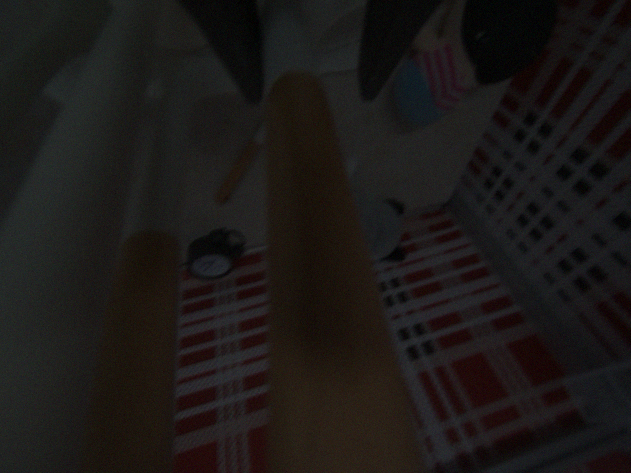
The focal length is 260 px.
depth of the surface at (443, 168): 55 centimetres
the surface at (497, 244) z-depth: 58 centimetres
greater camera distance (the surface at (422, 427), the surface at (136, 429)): the surface at (422, 427)
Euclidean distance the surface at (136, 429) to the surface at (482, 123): 60 centimetres
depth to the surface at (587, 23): 37 centimetres
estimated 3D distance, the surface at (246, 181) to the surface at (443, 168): 40 centimetres
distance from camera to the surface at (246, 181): 44 centimetres
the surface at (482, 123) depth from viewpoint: 49 centimetres
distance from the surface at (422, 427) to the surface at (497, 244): 39 centimetres
